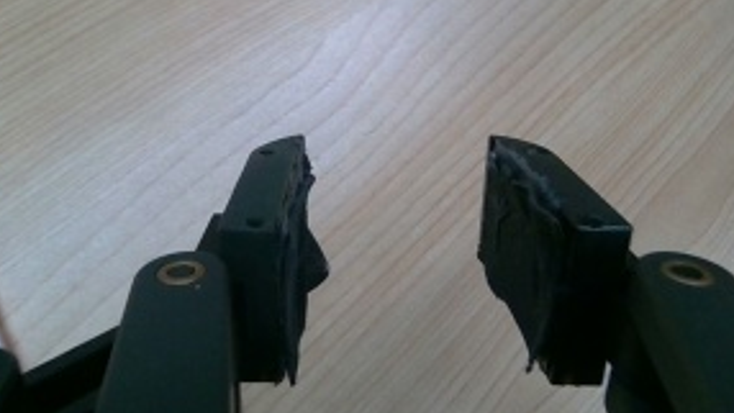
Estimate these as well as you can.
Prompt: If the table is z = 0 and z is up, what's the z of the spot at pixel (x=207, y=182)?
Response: ~0 mm

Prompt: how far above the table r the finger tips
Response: ~68 mm

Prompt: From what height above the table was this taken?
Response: ~173 mm

